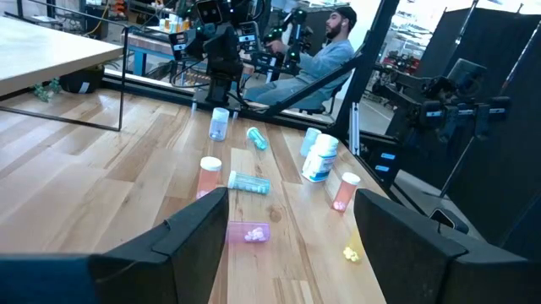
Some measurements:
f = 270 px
Query: Is the white bottle at pixel (318,164) small enough across to fit a 4.3 inches opening? (yes/no)
Result: yes
Query: How long is the white bottle at pixel (318,164) physically, in inches?
Result: 3.6 inches
Query: Say which is more distant from the camera: the white bottle at pixel (318,164) or the white cap at pixel (211,164).
Result: the white bottle
Query: How far off is the blue label at pixel (385,155) from whoever took this picture, in inches?
Result: 33.5 inches
